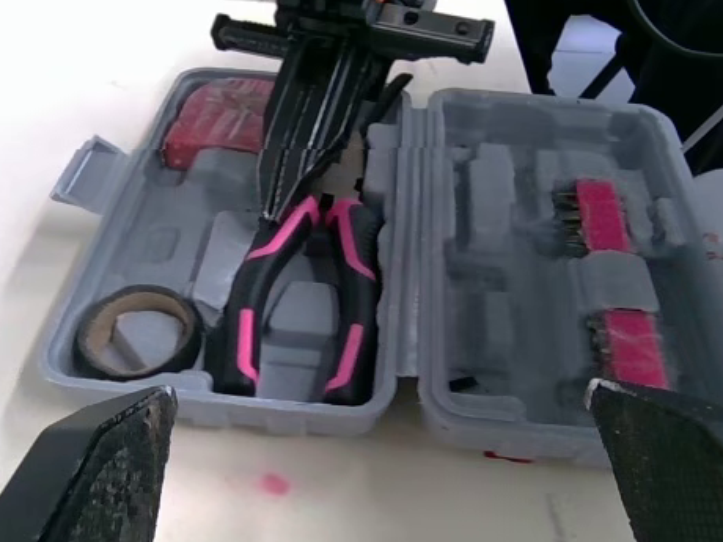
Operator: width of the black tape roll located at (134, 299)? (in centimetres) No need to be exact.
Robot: 4 centimetres.
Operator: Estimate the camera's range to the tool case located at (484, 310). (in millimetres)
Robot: 225 millimetres.
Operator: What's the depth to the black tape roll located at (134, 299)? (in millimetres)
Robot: 214 millimetres.
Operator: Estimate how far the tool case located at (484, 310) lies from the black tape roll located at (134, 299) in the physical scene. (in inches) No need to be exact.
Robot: 5 inches.
